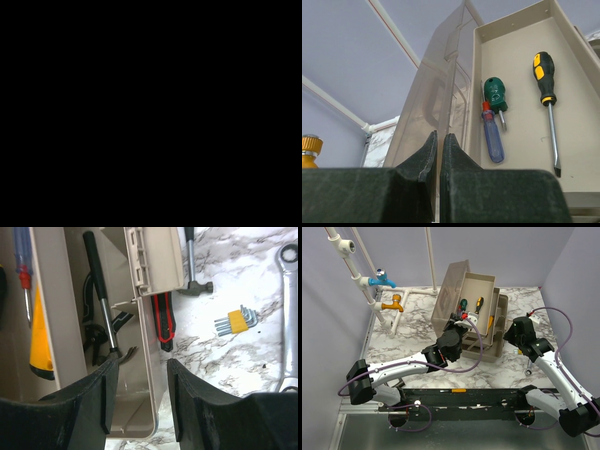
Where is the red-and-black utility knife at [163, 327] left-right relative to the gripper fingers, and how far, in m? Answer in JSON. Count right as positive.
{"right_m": 0.028}
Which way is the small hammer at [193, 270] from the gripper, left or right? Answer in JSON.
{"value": "right"}
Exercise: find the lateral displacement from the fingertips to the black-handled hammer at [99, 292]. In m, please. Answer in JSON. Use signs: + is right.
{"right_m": -0.083}
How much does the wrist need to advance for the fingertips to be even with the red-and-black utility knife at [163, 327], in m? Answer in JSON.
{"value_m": 0.126}
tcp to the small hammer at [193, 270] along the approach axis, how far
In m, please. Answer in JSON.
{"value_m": 0.192}
